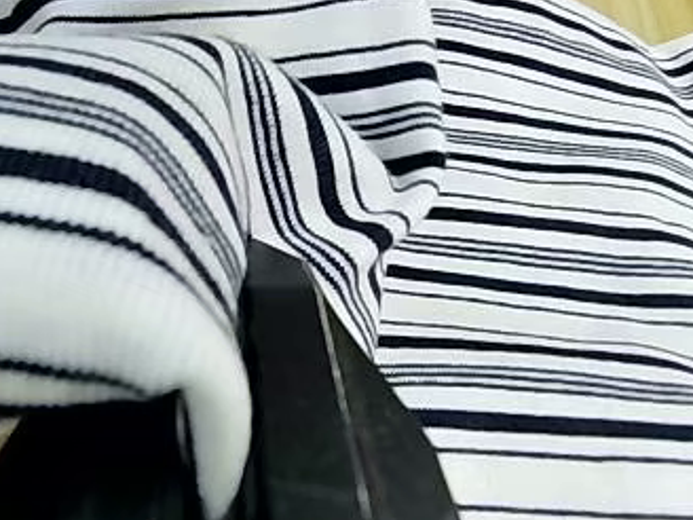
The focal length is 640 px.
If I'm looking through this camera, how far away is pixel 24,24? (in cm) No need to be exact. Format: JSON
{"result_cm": 12}
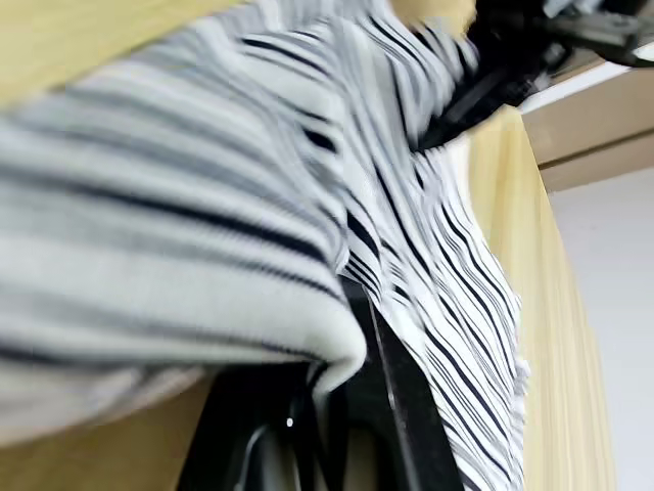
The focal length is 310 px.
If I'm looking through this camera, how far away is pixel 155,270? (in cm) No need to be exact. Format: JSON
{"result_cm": 7}
